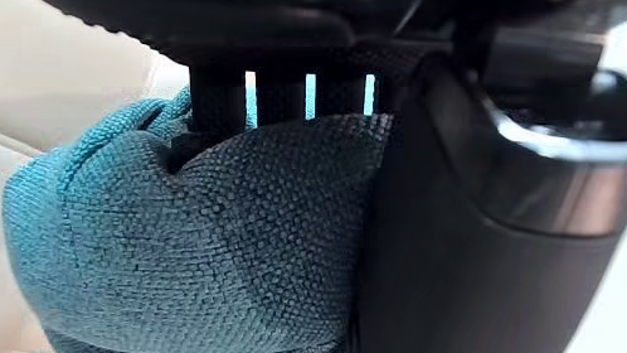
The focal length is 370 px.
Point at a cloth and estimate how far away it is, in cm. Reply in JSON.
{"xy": [215, 260], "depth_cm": 6.0}
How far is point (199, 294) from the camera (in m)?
0.061
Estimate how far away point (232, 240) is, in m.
0.061
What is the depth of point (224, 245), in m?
0.060
